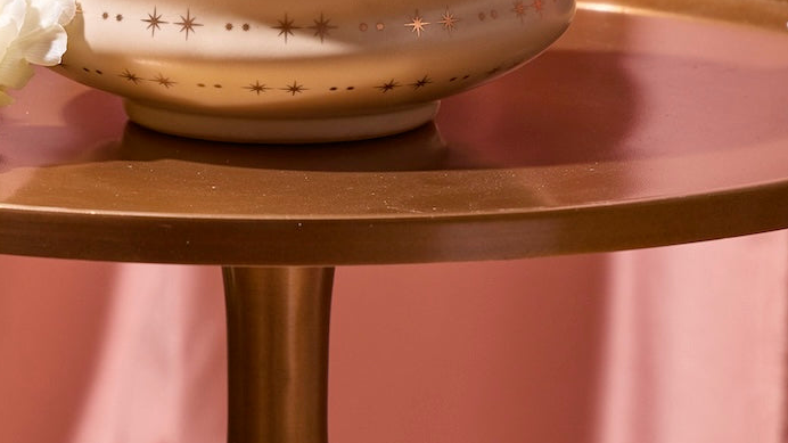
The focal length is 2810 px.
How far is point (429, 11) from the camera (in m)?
0.57
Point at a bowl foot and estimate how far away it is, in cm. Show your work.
Position in the image: (277, 124)
Edges: (130, 119), (427, 121)
Apparent size = sqrt((427 - 130)**2 + (121 - 119)**2) = 297 px
True size ~ 6.2 cm
Depth = focal length * true size / apparent size = 2810 * 6.2 / 297 = 58.7 cm
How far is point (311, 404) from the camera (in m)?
0.66
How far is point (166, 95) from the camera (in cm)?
57.8
